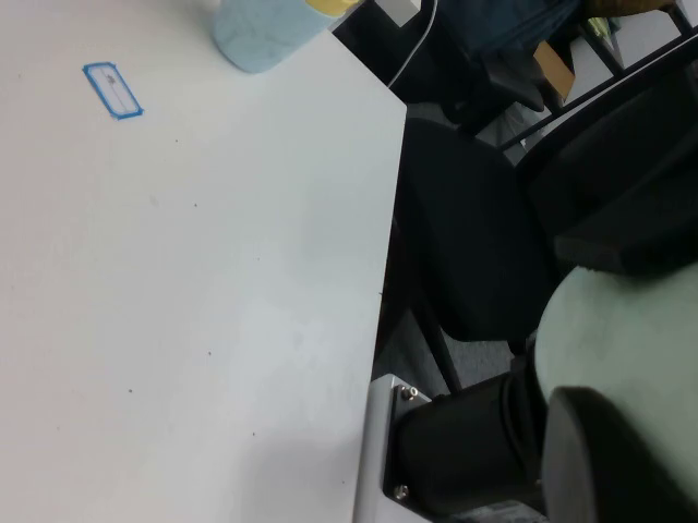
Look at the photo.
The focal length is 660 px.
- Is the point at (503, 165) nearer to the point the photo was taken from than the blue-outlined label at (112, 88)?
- no
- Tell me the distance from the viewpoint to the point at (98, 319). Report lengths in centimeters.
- That's 34.1 centimeters.
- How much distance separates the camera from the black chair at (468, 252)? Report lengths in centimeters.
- Close to 127.2 centimeters.
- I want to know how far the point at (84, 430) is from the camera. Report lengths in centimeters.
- It's roughly 31.0 centimeters from the lens.
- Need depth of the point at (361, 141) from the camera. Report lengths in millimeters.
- Close to 622 millimeters.
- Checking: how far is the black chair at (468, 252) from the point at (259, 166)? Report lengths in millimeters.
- Roughly 835 millimeters.
